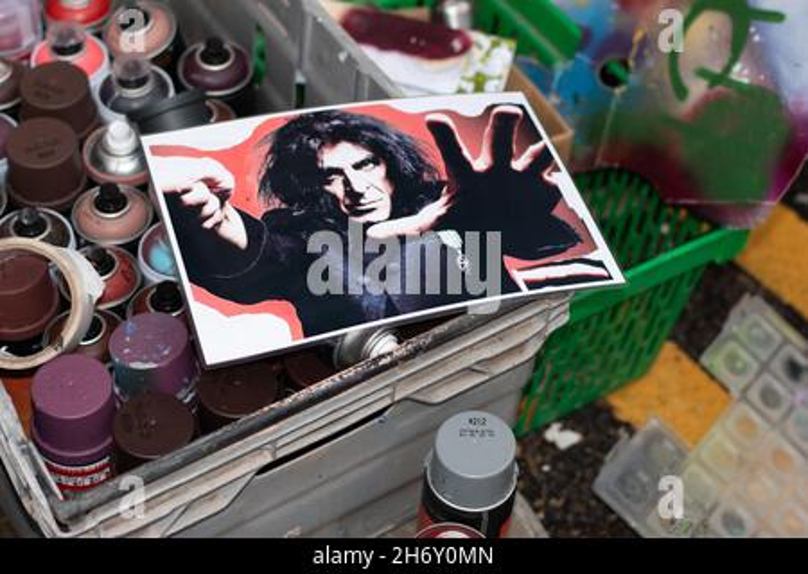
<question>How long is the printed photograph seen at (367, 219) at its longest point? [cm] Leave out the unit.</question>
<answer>31</answer>
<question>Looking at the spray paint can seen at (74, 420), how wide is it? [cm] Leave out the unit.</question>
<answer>6</answer>
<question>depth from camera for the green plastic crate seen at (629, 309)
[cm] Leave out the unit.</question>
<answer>171</answer>
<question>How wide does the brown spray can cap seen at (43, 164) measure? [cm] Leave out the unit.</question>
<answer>6</answer>
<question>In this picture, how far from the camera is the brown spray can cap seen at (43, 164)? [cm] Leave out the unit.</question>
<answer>148</answer>
